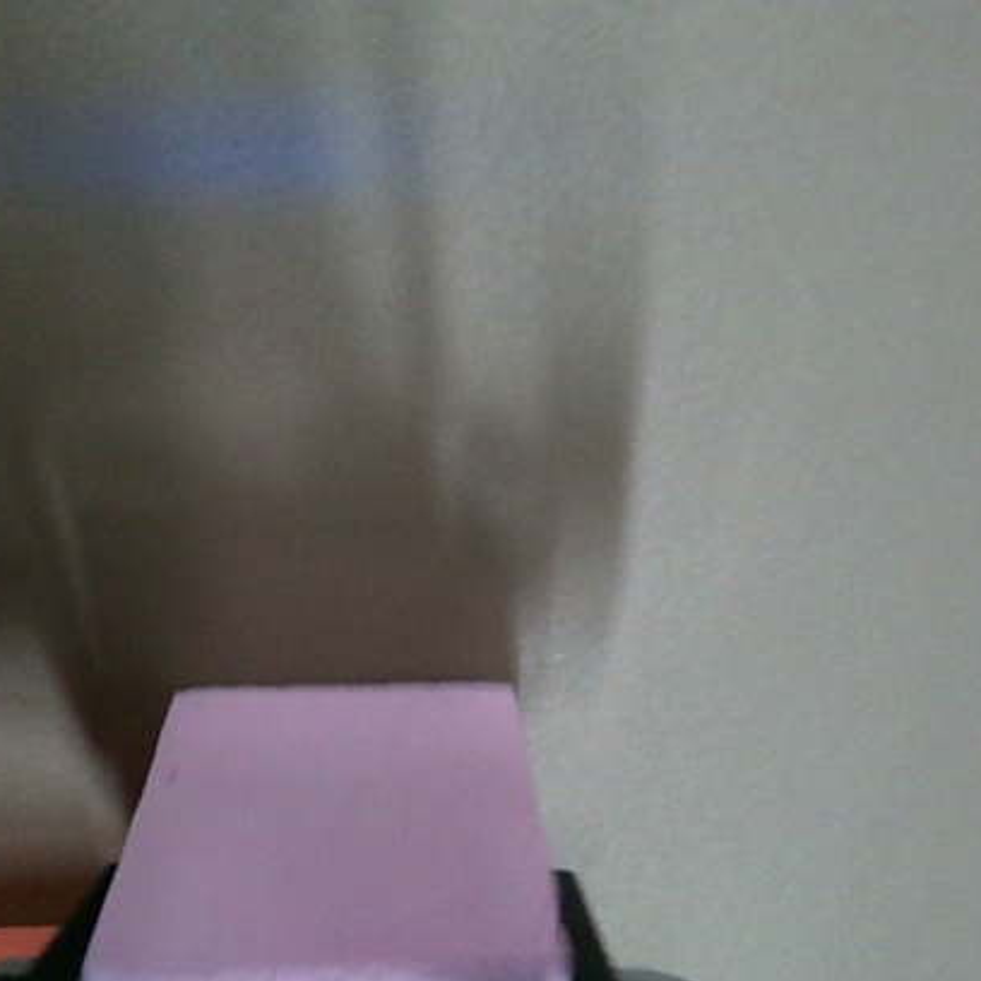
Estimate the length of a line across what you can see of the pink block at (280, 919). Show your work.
Physical size ≈ 5.9 cm
Edge pixels: (99, 919), (559, 919)
Size in pixels = 559 - 99 = 460 px
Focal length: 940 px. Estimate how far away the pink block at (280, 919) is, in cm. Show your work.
Depth = focal length * physical size / size in pixels = 940 * 5.9 / 460 = 12.1 cm
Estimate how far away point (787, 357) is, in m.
0.144
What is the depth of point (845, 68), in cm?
12.6
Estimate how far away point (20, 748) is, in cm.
16.9
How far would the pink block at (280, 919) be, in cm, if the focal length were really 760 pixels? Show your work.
Depth = focal length * physical size / size in pixels = 760 * 5.9 / 460 = 9.7 cm
